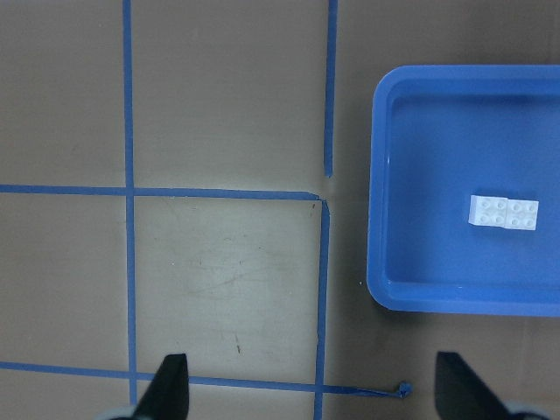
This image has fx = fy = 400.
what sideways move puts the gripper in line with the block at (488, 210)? 8.4 in to the right.
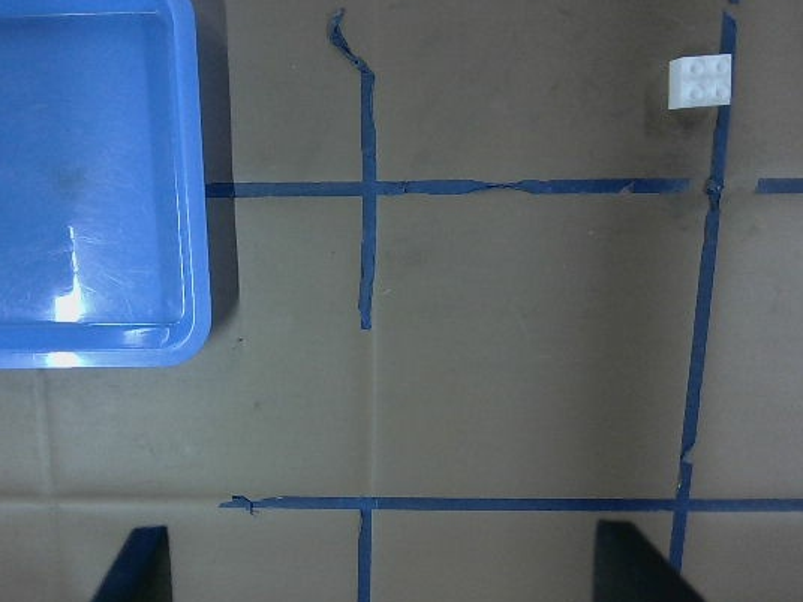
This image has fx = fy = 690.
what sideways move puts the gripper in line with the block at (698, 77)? 8.9 in to the right.
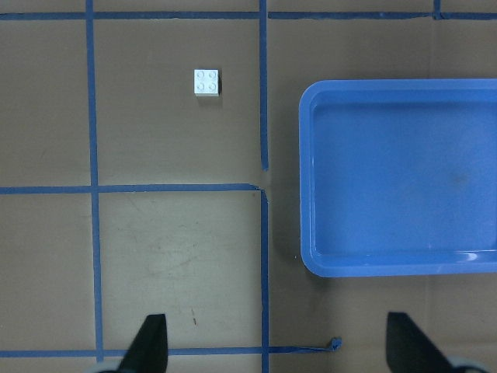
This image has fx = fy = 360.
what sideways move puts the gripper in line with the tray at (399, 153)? 7.9 in to the right.
